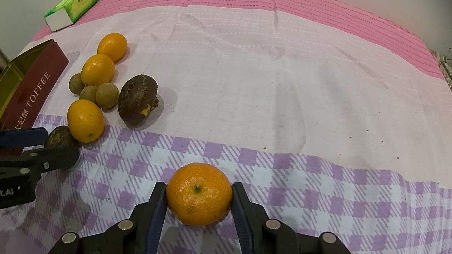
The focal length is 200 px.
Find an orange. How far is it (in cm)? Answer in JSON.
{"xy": [198, 190], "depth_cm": 10.0}
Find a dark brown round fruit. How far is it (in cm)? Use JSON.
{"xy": [138, 100], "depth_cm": 14.1}
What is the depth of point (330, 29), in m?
0.211
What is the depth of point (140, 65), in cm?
20.4
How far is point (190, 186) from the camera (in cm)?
10.2
